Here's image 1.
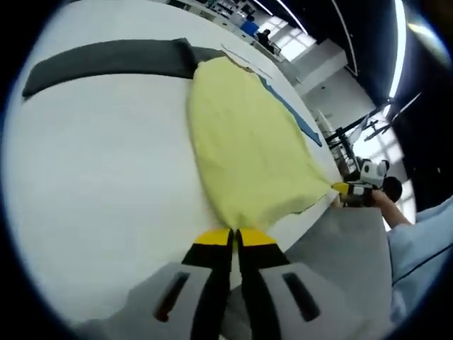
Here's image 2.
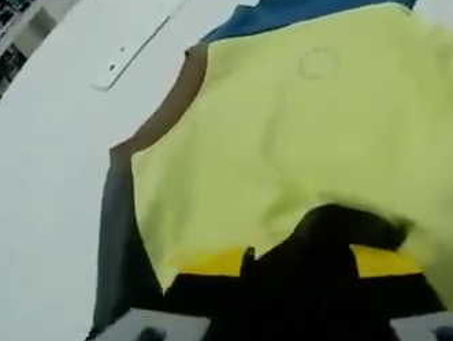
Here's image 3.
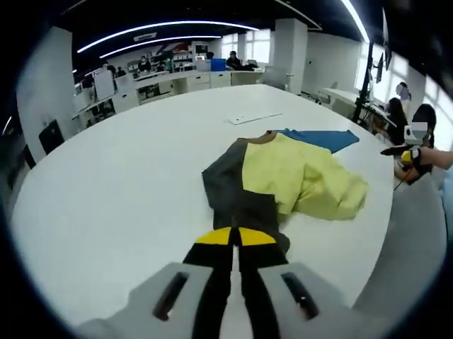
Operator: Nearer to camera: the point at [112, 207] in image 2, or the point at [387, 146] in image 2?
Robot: The point at [387, 146] in image 2.
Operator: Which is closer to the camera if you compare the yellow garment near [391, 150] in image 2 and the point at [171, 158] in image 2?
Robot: The yellow garment near [391, 150] in image 2.
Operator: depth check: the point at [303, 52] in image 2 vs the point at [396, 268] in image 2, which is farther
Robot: The point at [303, 52] in image 2.
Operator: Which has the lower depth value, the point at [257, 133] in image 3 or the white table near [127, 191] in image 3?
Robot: The white table near [127, 191] in image 3.
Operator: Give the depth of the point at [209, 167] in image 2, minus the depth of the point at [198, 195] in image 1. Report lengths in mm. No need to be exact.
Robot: 60 mm.
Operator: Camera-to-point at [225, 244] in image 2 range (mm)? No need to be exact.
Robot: 164 mm.
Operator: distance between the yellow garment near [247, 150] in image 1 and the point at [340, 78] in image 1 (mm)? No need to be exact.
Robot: 5587 mm.
